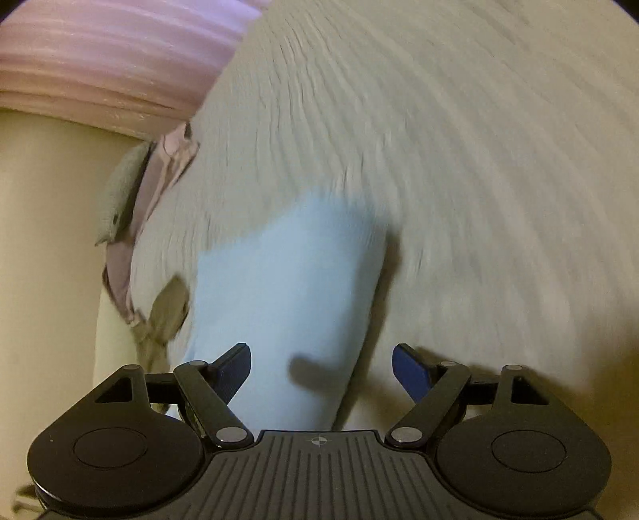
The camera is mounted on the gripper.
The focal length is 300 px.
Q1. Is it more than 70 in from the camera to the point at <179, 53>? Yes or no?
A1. No.

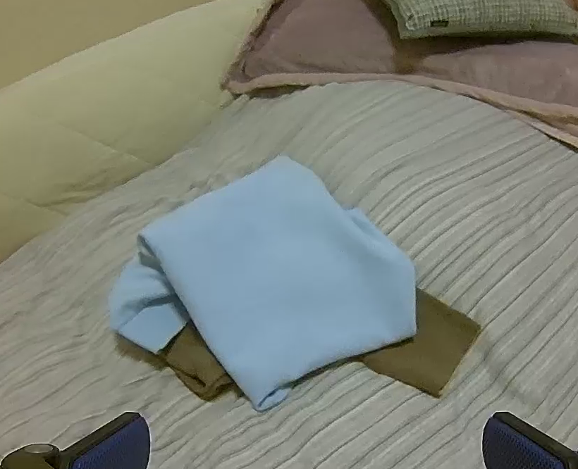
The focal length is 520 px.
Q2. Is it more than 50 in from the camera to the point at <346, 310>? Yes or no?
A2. No.

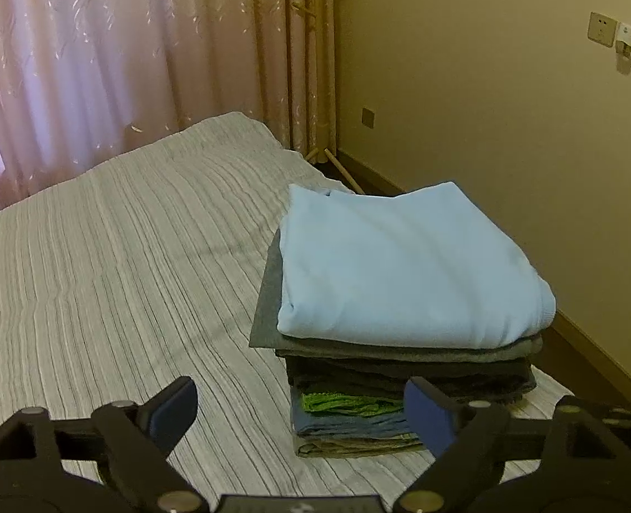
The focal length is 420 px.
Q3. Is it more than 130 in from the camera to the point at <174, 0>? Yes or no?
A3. No.

